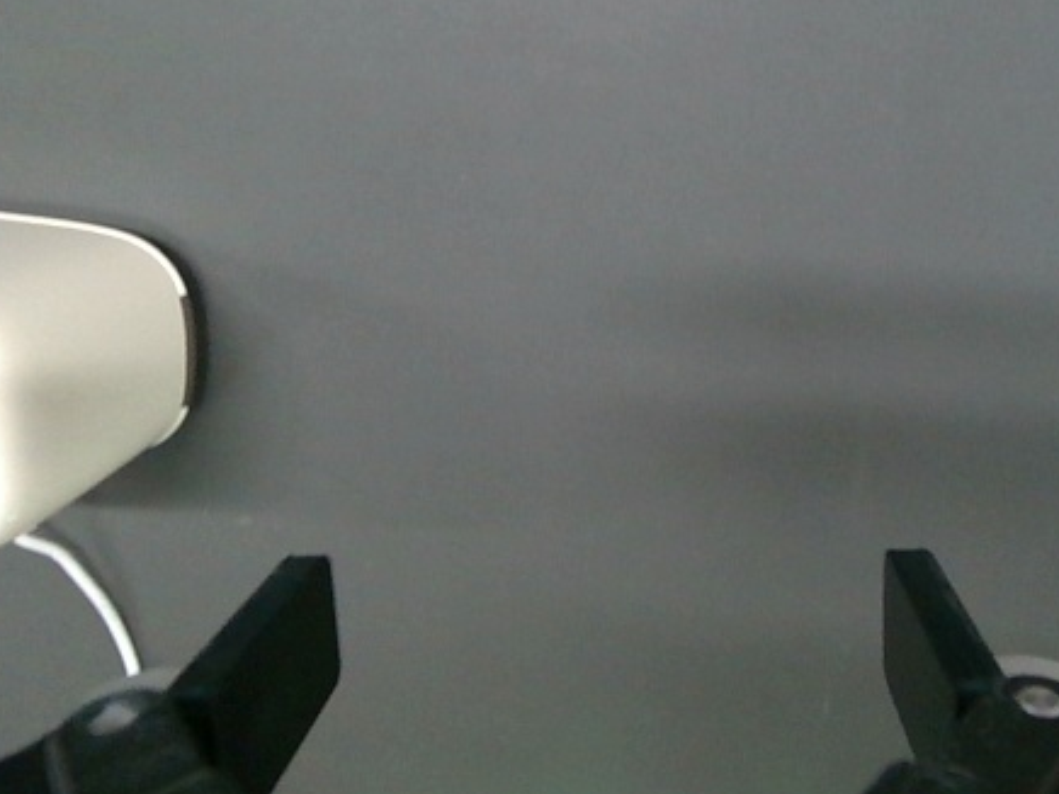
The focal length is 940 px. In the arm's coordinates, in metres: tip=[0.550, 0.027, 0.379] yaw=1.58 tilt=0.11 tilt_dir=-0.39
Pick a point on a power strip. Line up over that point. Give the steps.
Power strip: at (25, 370)
Going straight down, the gripper lands at: (683, 240)
Gap right in the image ≈ -0.290 m
Gap up in the image ≈ -0.029 m
Image right, in the arm's axes = (cos(yaw), sin(yaw)) = (cos(1.58), sin(1.58)) = (-0.009, 1.000)
Image up, in the arm's axes = (-sin(yaw), cos(yaw)) = (-1.000, -0.009)
Move = gap right × image right + gap up × image up = -0.290 × (-0.009, 1.000) + (-0.029) × (-1.000, -0.009) = (0.032, -0.290) m
Goal = tip + move = (0.550, 0.027) + (0.032, -0.290) = (0.582, -0.263) m
Distance to move = √(0.032² + (-0.290)²) = 0.292 m
Lined up before moving (within 0.02 m)? 0.292 ≥ 0.02, so no
